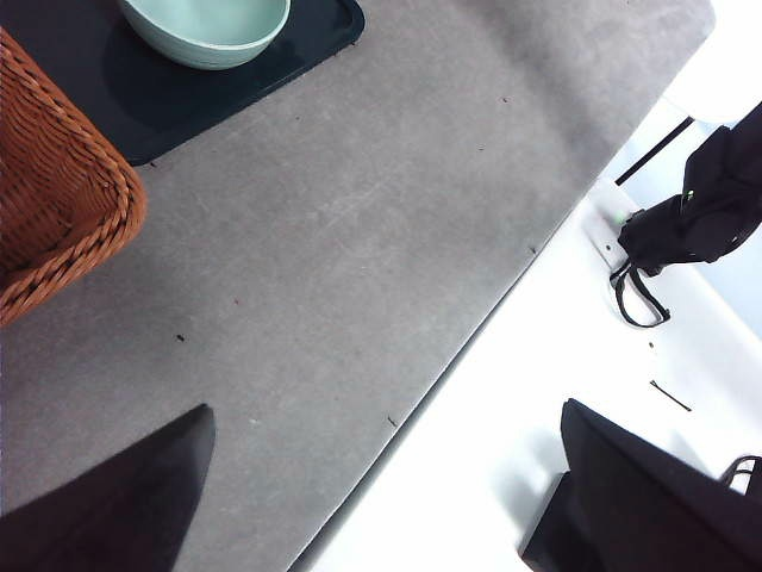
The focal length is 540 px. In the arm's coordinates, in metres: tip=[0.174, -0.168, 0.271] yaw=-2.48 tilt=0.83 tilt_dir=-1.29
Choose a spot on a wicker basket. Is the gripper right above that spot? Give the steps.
Wicker basket: at (73, 197)
Going straight down, the gripper lands at: (240, 478)
Error right in the image ≈ -0.118 m
Error up in the image ≈ 0.151 m
Image right, in the arm's axes = (cos(yaw), sin(yaw)) = (cos(-2.48), sin(-2.48)) = (-0.789, -0.614)
Image up, in the arm's axes = (-sin(yaw), cos(yaw)) = (0.614, -0.789)
Move = error right * image right + error up * image up = -0.118 * (-0.789, -0.614) + 0.151 * (0.614, -0.789) = (0.186, -0.047) m
New position = tip + move = (0.174, -0.168) + (0.186, -0.047) = (0.360, -0.215) m
Length of the move = sqrt(0.186^2 + (-0.047)^2) = 0.192 m
Lined up (within 0.02 m)? 0.192 >= 0.02, so no
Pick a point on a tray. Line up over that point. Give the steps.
Tray: at (147, 101)
Going straight down, the gripper lands at: (240, 478)
Error right in the image ≈ -0.093 m
Error up in the image ≈ 0.246 m
Image right, in the arm's axes = (cos(yaw), sin(yaw)) = (cos(-2.48), sin(-2.48)) = (-0.789, -0.614)
Image up, in the arm's axes = (-sin(yaw), cos(yaw)) = (0.614, -0.789)
Move = error right * image right + error up * image up = -0.093 * (-0.789, -0.614) + 0.246 * (0.614, -0.789) = (0.224, -0.137) m
New position = tip + move = (0.174, -0.168) + (0.224, -0.137) = (0.398, -0.305) m
Length of the move = sqrt(0.224^2 + (-0.137)^2) = 0.263 m
Lined up to begin with (within 0.02 m)? 0.263 >= 0.02, so no
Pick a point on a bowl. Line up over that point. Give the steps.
Bowl: at (247, 26)
Going straight down, the gripper lands at: (240, 478)
Error right in the image ≈ -0.034 m
Error up in the image ≈ 0.317 m
Image right, in the arm's axes = (cos(yaw), sin(yaw)) = (cos(-2.48), sin(-2.48)) = (-0.789, -0.614)
Image up, in the arm's axes = (-sin(yaw), cos(yaw)) = (0.614, -0.789)
Move = error right * image right + error up * image up = -0.034 * (-0.789, -0.614) + 0.317 * (0.614, -0.789) = (0.221, -0.229) m
New position = tip + move = (0.174, -0.168) + (0.221, -0.229) = (0.395, -0.397) m
Length of the move = sqrt(0.221^2 + (-0.229)^2) = 0.318 m
Lined up to begin with (within 0.02 m)? 0.318 >= 0.02, so no
